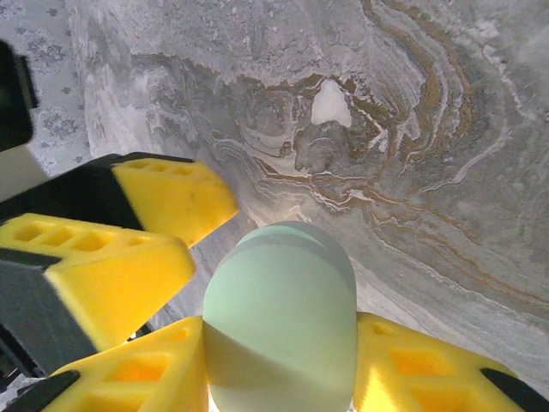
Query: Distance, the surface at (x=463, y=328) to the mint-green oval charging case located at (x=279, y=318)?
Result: 2.6 inches
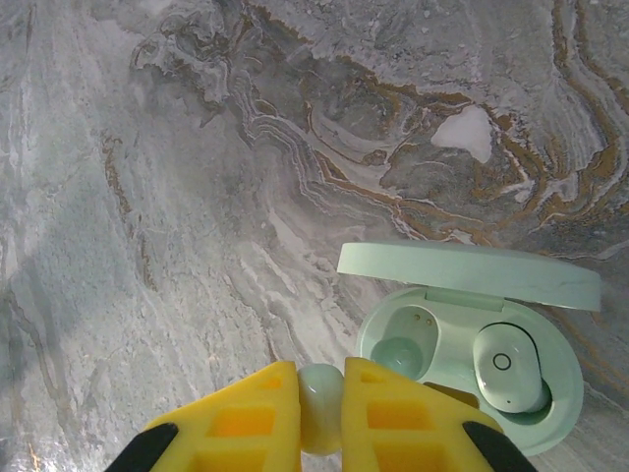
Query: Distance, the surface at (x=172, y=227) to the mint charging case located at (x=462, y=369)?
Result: 6.1 inches
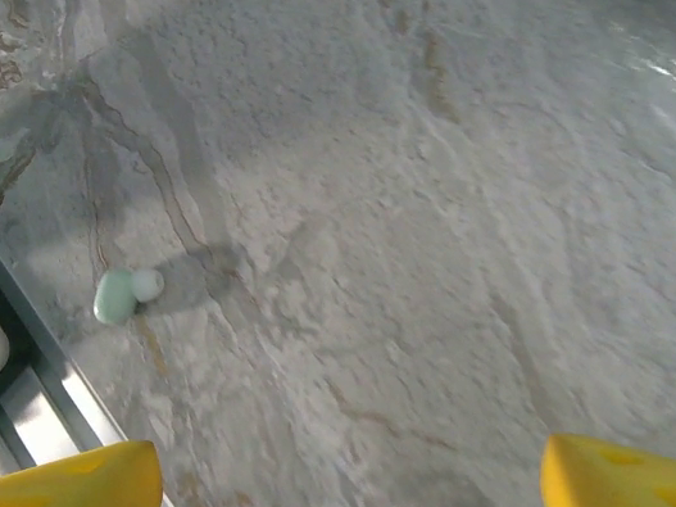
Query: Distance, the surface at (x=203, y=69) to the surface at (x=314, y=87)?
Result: 2.0 inches
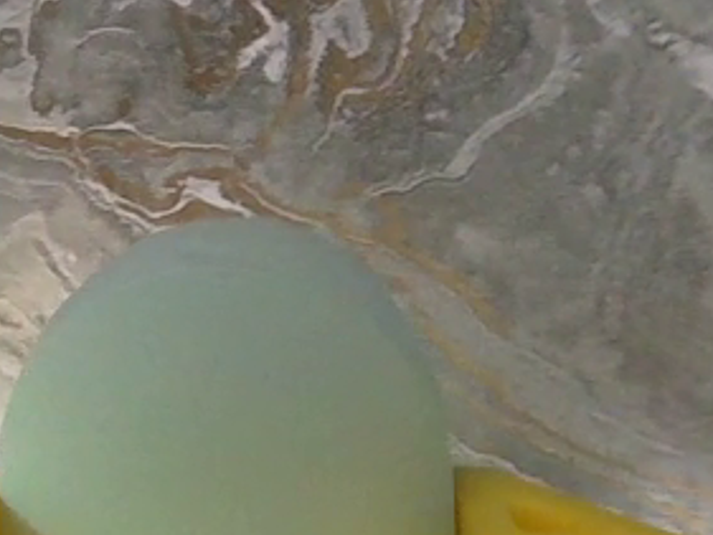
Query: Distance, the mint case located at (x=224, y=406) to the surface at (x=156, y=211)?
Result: 2.7 inches
